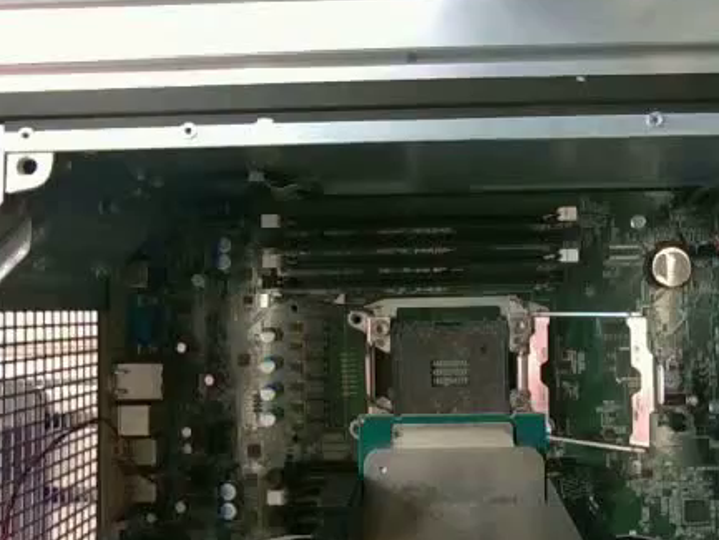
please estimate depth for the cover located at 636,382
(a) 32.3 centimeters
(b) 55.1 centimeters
a
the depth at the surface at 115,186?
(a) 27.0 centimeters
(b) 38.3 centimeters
a
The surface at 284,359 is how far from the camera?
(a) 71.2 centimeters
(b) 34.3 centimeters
b
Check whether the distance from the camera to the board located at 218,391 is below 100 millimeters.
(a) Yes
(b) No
b
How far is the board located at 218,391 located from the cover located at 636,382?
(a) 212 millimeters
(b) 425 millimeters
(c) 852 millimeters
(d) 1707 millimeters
a
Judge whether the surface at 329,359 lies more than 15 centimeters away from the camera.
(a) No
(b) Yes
b
